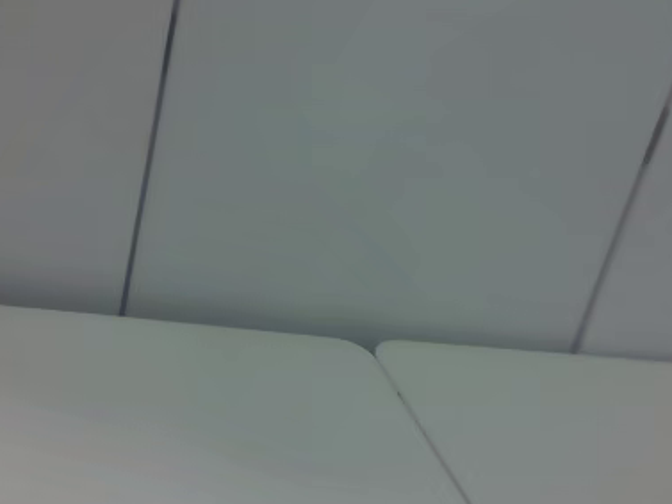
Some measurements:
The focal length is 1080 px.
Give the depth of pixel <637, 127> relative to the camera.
84.2 cm
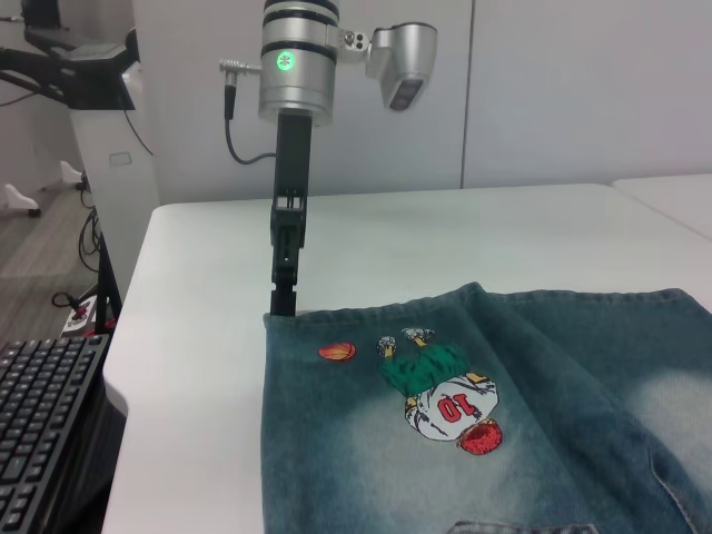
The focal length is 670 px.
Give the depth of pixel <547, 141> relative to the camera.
89.8 cm
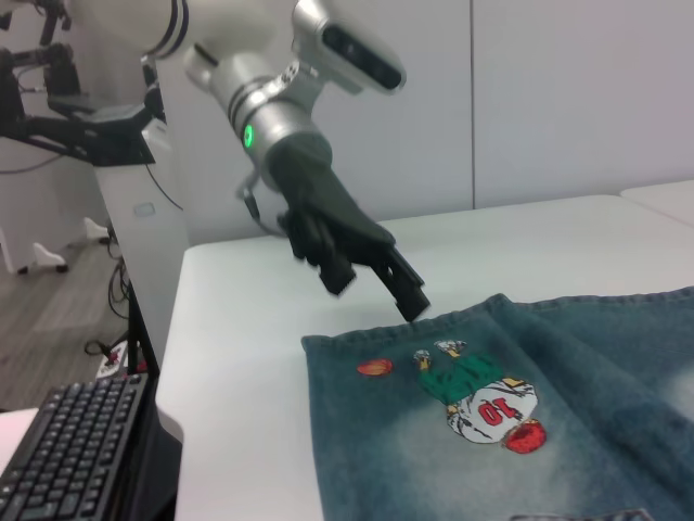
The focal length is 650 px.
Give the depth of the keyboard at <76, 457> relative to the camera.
74.0 cm
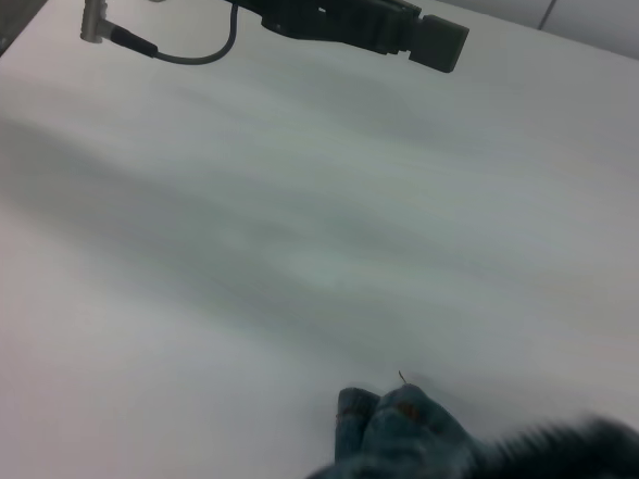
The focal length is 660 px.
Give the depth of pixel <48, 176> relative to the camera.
38.9 cm
